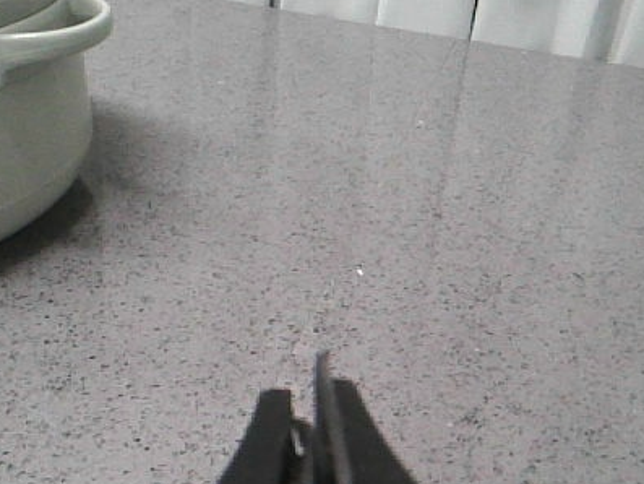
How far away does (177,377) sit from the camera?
345 mm

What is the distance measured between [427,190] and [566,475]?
0.730 feet

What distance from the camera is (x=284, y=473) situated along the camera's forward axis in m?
0.089

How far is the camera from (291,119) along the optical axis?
574mm

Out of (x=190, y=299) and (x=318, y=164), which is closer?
(x=190, y=299)

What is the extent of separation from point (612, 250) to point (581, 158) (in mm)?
117

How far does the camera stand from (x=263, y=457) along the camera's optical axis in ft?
0.300

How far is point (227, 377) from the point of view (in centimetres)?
34.8

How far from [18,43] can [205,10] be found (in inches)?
17.46

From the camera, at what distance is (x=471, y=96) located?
24.97 inches

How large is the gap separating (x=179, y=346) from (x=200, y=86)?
30.3 cm

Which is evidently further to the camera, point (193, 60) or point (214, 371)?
point (193, 60)

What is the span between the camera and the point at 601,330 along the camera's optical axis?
398mm

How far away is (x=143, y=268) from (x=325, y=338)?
10.4 cm

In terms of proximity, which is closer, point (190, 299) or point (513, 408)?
point (513, 408)

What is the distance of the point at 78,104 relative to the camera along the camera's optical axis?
0.421m

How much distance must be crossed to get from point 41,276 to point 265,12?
1.498ft

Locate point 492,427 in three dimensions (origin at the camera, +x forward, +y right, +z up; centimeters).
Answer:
(33.7, 7.0, -7.7)

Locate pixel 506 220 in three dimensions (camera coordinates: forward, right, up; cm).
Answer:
(47.9, 11.0, 1.3)

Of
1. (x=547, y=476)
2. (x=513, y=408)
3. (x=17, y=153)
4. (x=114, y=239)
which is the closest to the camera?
(x=547, y=476)

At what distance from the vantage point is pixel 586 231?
0.476 m

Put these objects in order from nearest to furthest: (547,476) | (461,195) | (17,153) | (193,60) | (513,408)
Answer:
1. (547,476)
2. (513,408)
3. (17,153)
4. (461,195)
5. (193,60)

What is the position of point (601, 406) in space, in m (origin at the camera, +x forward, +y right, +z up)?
(0.353, 0.120, -0.071)
